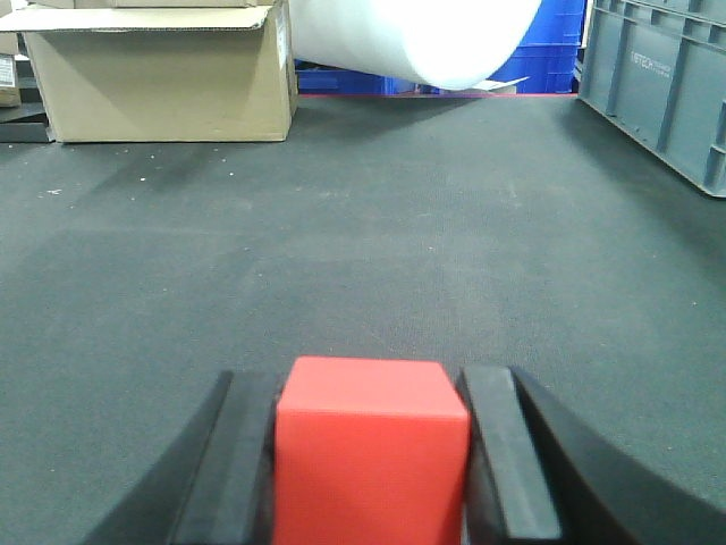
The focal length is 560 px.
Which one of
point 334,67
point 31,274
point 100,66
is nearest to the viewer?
point 31,274

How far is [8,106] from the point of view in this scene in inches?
48.73

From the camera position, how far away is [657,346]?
53.1cm

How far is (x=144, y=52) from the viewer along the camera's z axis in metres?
1.008

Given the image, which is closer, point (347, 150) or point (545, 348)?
point (545, 348)

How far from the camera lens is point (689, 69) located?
835 mm

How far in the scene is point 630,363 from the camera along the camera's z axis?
1.681ft

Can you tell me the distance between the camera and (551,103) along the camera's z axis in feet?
3.994

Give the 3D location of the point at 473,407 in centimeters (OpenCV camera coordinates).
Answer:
(1.8, 2.6, 9.4)

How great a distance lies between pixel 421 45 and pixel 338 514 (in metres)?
1.074

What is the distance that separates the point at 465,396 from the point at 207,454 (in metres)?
0.044

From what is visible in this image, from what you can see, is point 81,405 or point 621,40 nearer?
point 81,405

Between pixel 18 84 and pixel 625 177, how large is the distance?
1295mm

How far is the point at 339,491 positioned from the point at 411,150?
0.954 m

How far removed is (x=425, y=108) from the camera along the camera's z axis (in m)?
1.236

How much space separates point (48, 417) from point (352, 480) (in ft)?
1.565

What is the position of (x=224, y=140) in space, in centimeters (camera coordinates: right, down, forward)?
(-26.9, -21.7, 108.3)

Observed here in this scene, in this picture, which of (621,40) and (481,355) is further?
(621,40)

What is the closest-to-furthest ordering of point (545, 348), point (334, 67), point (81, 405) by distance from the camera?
point (81, 405) < point (545, 348) < point (334, 67)

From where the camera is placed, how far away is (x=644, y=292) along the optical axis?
0.610 meters

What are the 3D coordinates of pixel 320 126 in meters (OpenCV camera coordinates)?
(-0.089, -0.260, 1.155)

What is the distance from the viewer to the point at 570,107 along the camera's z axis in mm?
1187

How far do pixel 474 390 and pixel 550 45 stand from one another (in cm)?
158.2
